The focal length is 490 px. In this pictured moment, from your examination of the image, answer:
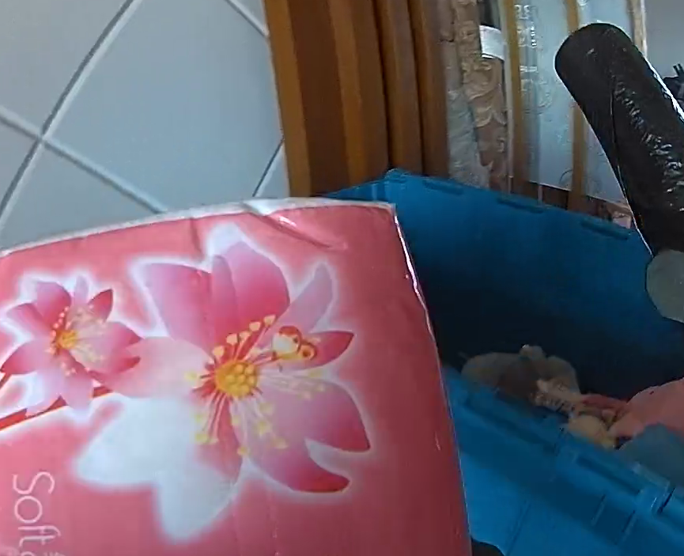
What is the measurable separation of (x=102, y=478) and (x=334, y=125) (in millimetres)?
916

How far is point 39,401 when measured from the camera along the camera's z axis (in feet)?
0.240

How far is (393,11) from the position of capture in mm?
923

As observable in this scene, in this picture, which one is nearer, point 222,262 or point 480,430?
point 222,262

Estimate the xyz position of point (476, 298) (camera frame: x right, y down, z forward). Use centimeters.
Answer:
(18.0, 2.2, 63.2)

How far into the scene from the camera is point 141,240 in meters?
0.090

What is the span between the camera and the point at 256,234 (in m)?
0.094

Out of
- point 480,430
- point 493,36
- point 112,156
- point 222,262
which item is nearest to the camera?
point 222,262

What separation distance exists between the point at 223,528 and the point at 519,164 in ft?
5.303

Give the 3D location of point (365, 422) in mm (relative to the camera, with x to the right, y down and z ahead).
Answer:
(5, 25, 82)

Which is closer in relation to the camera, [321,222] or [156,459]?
[156,459]

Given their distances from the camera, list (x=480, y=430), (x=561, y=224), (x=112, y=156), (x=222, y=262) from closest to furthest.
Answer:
(x=222, y=262) < (x=480, y=430) < (x=561, y=224) < (x=112, y=156)

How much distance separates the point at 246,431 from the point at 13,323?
51mm

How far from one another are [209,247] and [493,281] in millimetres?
566

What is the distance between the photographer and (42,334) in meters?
0.079

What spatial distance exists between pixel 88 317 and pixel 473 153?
4.309ft

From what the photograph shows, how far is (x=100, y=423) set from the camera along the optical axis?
0.074 m

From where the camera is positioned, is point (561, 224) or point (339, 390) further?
point (561, 224)

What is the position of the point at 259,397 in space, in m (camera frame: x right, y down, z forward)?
(-0.014, 0.020, 0.080)

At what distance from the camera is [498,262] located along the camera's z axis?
1.966 feet

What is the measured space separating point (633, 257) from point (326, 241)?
1.699ft

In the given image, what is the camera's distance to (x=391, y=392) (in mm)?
85

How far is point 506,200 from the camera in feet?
1.934
